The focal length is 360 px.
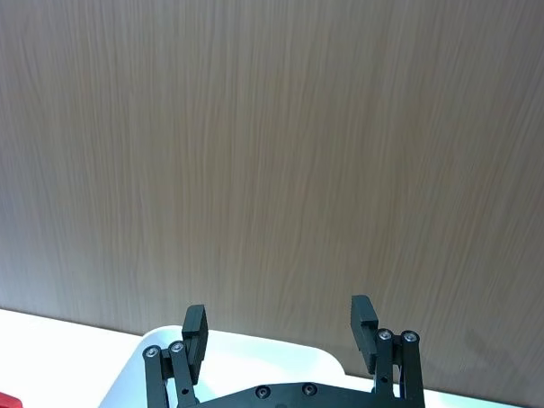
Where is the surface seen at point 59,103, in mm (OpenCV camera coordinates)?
(-224, -106, 369)

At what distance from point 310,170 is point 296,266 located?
0.115 meters

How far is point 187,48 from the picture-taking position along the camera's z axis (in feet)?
1.079

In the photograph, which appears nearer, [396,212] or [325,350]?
[396,212]

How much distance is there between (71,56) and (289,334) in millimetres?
393

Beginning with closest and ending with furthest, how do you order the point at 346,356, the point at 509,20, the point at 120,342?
the point at 509,20 < the point at 346,356 < the point at 120,342

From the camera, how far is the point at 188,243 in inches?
16.22

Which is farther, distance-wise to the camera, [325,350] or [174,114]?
[325,350]

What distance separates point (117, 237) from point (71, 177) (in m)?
0.086

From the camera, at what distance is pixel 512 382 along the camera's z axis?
0.414 m

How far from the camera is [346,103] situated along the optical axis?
0.325m

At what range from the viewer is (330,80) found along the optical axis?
0.320 metres

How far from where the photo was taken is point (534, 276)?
14.05 inches

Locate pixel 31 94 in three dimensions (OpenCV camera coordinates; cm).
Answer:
(-25.6, -11.6, 37.0)

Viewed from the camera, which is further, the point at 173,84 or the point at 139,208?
the point at 139,208

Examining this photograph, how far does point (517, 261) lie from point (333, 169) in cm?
20.8

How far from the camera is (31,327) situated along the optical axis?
48.0cm

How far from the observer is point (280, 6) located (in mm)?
304

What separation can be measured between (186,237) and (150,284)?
0.090 m

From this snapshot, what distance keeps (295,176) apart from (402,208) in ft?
0.367

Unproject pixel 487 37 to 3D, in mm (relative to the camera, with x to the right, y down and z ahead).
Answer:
(176, -136, 286)

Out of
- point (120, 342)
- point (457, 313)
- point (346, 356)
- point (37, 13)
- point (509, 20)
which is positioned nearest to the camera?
point (509, 20)

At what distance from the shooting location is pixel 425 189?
343 mm
